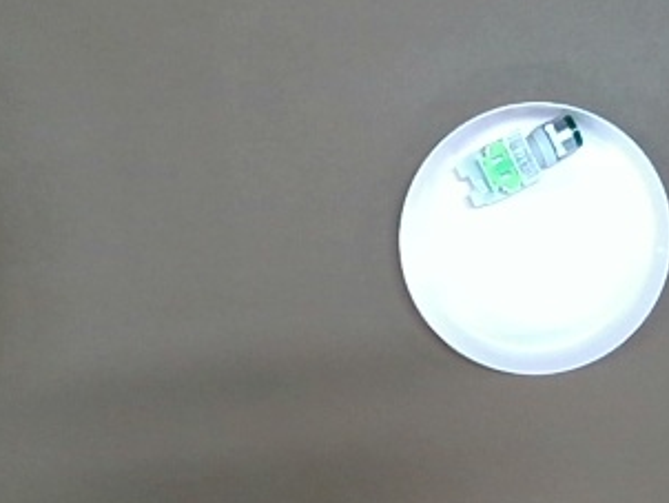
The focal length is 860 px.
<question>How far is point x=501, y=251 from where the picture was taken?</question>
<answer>approximately 59.0 centimetres</answer>
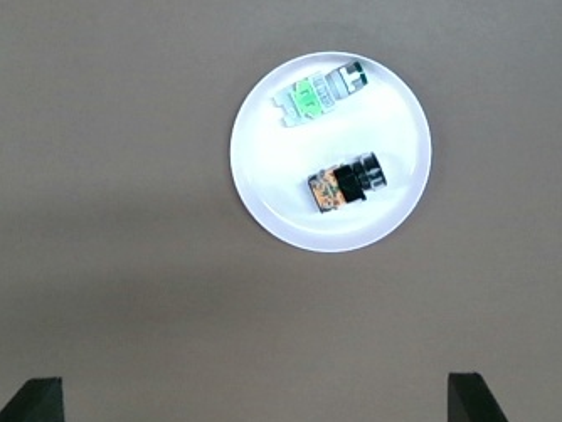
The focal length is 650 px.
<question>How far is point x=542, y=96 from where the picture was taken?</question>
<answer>approximately 60.1 centimetres</answer>
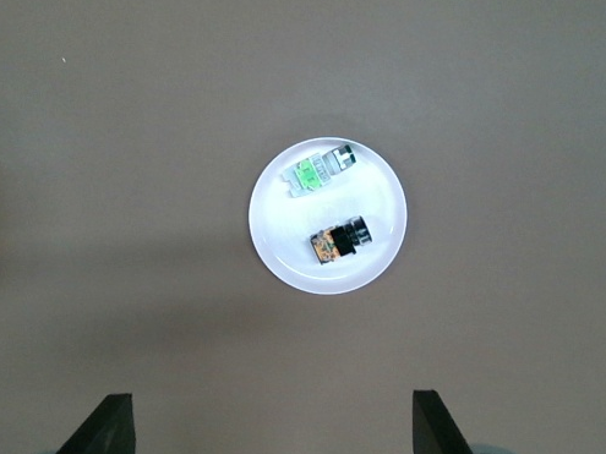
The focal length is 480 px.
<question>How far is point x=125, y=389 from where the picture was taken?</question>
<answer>approximately 59.1 centimetres</answer>
